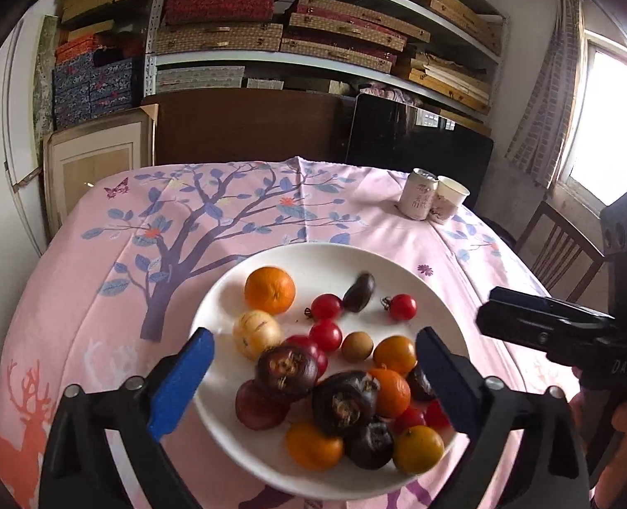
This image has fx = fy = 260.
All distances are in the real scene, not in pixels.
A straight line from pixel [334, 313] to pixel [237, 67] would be 113 cm long.
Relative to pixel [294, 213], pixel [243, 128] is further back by 57 cm.
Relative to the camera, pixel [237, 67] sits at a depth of 85 cm.
